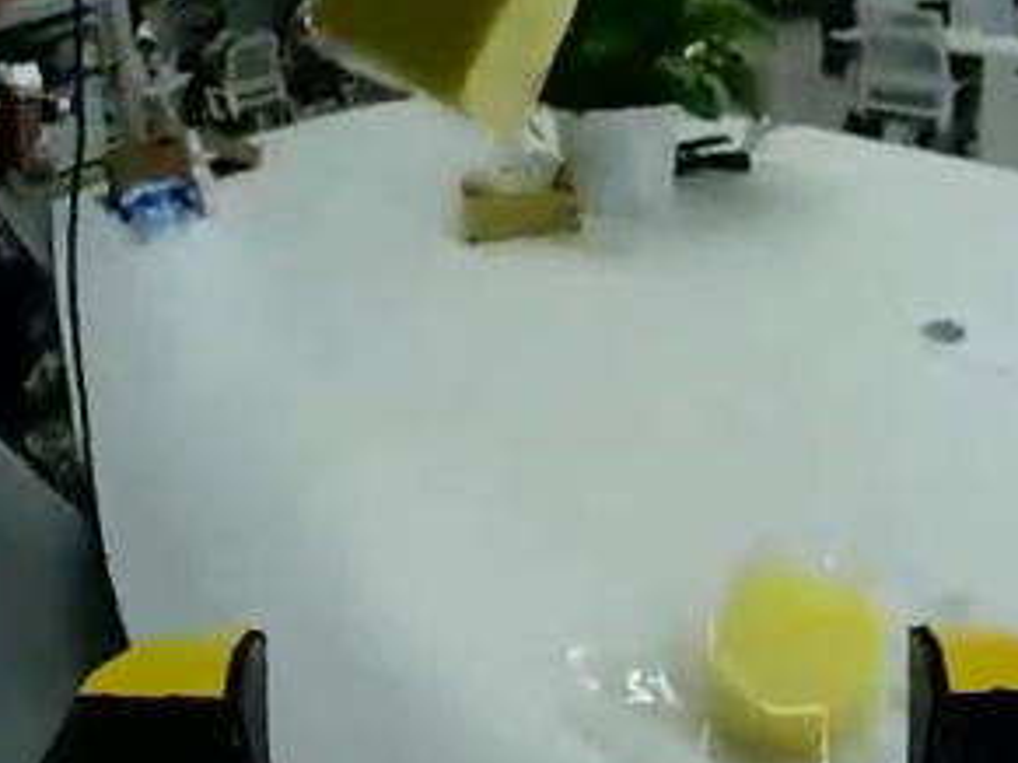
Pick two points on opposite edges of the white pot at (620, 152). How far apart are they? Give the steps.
Real size ~ 12.3 cm
Opposite edges: (568, 162), (673, 162)
Apparent size = 673 - 568 = 105 px
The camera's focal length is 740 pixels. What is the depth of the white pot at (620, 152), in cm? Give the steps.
Distance from the camera = focal length * real size / apparent size = 740 * 12.3 / 105 = 86.7 cm
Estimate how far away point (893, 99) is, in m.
3.122
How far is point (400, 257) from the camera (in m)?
0.806
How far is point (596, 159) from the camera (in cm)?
82.6
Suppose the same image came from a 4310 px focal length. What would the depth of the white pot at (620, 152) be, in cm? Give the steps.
Distance from the camera = focal length * real size / apparent size = 4310 * 12.3 / 105 = 504.9 cm
